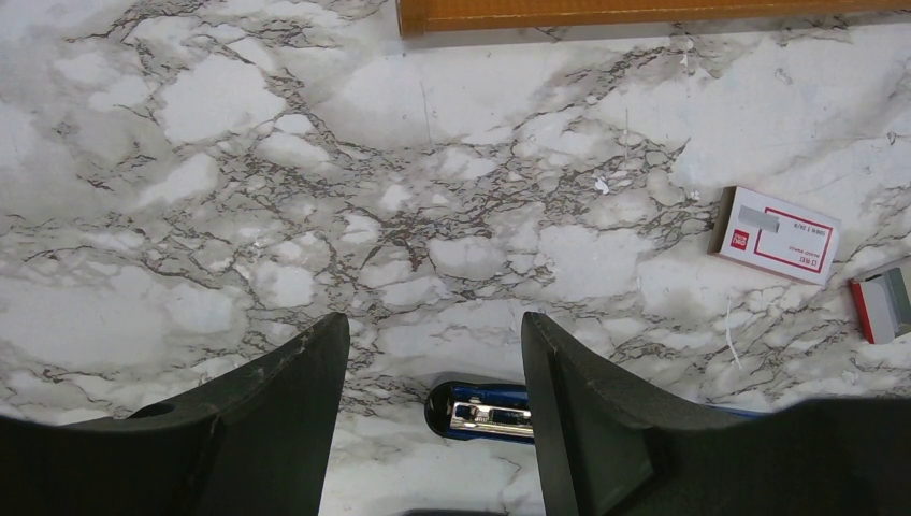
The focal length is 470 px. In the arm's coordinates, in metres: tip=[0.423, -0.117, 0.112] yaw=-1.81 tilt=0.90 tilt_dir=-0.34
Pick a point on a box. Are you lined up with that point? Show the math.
Box: pixel (772, 235)
Spot straight below the gripper: (420, 304)
Gap right in the picture ≈ 0.194 m
Gap up in the picture ≈ 0.037 m
Picture right, in the arm's axes = (cos(yaw), sin(yaw)) = (cos(-1.81), sin(-1.81)) = (-0.237, -0.972)
Picture up, in the arm's axes = (-sin(yaw), cos(yaw)) = (0.972, -0.237)
Move = gap right · picture right + gap up · picture up = 0.194 · (-0.237, -0.972) + 0.037 · (0.972, -0.237) = (-0.010, -0.197) m
Target = tip + move = (0.423, -0.117) + (-0.010, -0.197) = (0.413, -0.314) m
Length of the move = √((-0.010)² + (-0.197)²) = 0.197 m
Lined up (within 0.02 m)? 0.197 ≥ 0.02, so no
